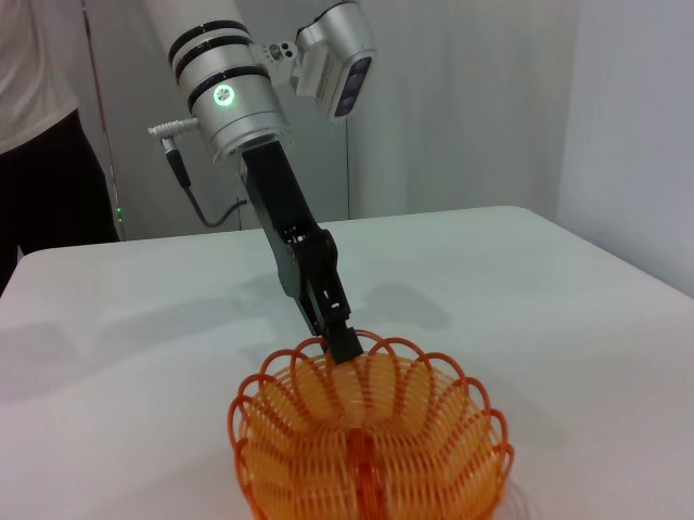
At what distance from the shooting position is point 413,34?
1.481 meters

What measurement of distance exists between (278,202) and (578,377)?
0.837ft

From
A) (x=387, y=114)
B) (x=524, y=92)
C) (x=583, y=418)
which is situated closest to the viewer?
(x=583, y=418)

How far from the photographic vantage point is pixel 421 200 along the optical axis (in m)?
1.564

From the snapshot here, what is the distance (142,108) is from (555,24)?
4.013 ft

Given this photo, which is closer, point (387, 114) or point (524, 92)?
point (524, 92)

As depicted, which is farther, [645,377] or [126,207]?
[126,207]

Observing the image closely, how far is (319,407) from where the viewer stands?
1.274 feet

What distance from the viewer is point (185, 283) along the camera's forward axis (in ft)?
2.040

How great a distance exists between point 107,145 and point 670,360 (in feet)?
5.469

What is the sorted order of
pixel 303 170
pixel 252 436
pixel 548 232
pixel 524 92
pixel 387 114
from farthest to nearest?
pixel 303 170
pixel 387 114
pixel 524 92
pixel 548 232
pixel 252 436

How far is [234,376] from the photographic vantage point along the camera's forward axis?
1.553 feet

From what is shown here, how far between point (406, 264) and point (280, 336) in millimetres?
188

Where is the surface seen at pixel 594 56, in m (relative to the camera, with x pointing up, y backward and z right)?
(0.228, -0.737, 0.267)

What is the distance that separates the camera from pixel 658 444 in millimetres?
406

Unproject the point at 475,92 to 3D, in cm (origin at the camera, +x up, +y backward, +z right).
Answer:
(31.4, -122.3, 22.4)

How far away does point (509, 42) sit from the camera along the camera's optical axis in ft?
3.581

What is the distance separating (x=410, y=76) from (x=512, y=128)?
492mm

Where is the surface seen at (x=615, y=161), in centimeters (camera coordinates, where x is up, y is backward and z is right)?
(10.9, -71.9, 28.3)

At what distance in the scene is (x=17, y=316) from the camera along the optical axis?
0.559 m

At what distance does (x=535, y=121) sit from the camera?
103.9cm

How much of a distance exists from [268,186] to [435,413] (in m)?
0.162

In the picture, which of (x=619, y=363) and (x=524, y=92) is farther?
(x=524, y=92)
